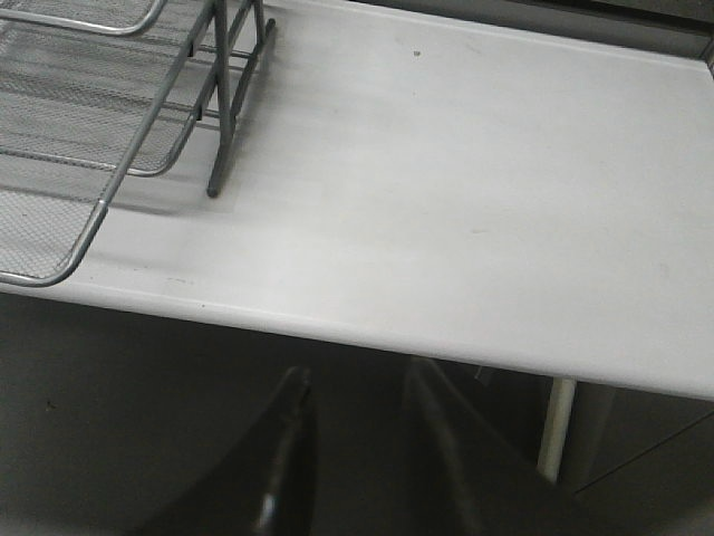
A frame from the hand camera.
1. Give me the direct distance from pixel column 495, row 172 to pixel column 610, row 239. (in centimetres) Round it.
Approx. 13 centimetres
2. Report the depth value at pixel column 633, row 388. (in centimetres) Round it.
Approx. 45 centimetres
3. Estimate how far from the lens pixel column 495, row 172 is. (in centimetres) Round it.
Approx. 56 centimetres
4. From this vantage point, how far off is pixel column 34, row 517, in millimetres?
Approx. 987 millimetres
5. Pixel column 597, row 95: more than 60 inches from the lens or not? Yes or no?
No
